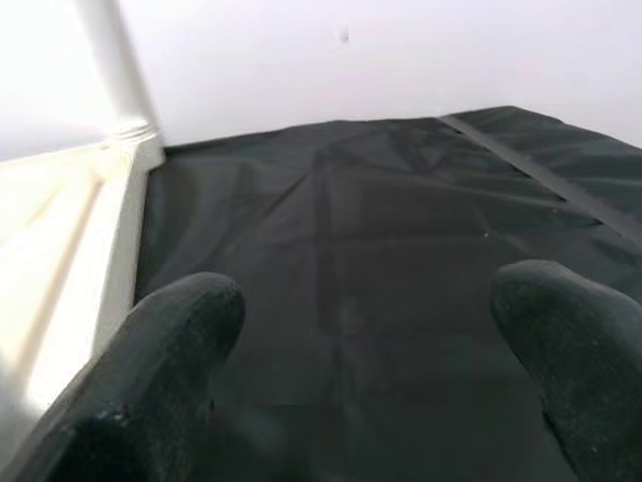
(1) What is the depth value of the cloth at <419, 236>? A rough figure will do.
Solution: 0.31 m
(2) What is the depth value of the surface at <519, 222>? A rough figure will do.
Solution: 0.32 m
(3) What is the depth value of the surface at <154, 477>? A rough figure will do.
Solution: 0.06 m
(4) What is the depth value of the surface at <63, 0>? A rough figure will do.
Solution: 0.46 m
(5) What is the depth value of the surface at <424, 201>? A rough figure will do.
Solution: 0.35 m
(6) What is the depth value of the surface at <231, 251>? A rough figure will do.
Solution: 0.33 m
